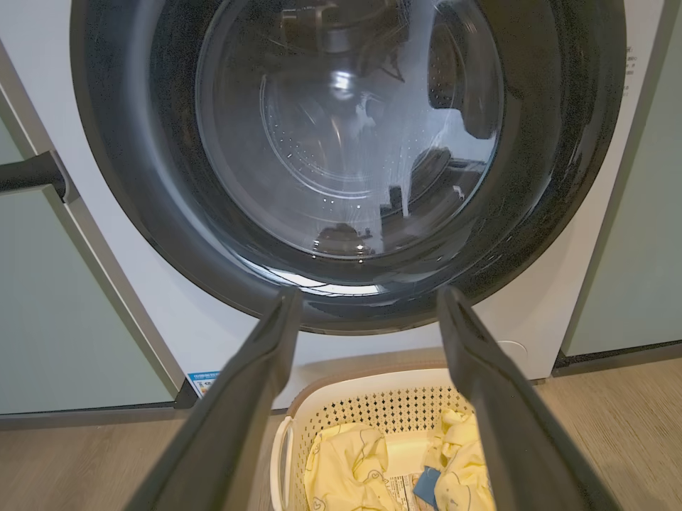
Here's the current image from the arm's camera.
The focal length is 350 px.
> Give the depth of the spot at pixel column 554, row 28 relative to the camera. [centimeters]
26.1 cm
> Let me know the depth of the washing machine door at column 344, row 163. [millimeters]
373 mm
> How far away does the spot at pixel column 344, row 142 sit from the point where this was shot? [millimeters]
361 mm
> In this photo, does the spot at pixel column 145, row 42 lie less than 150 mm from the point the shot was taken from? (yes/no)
no
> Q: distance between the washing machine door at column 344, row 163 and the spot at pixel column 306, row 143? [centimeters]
4.4 cm
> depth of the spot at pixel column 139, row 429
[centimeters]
67.6 cm
